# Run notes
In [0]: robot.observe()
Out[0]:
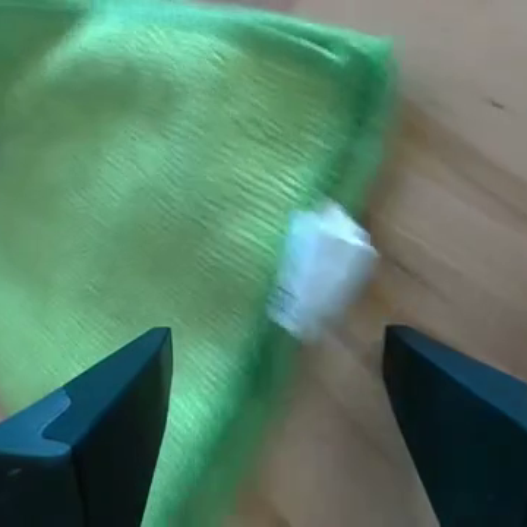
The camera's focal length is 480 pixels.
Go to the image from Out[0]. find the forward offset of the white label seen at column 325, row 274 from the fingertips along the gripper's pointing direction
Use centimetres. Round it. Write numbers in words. one centimetre
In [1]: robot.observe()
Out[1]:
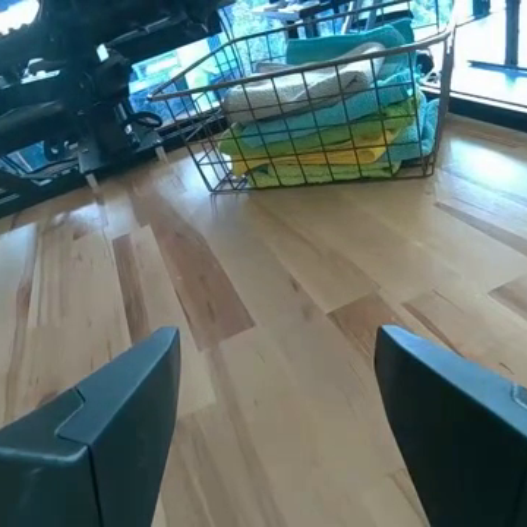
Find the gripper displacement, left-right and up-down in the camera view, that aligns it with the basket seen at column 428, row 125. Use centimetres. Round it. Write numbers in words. right seventeen centimetres / up two centimetres
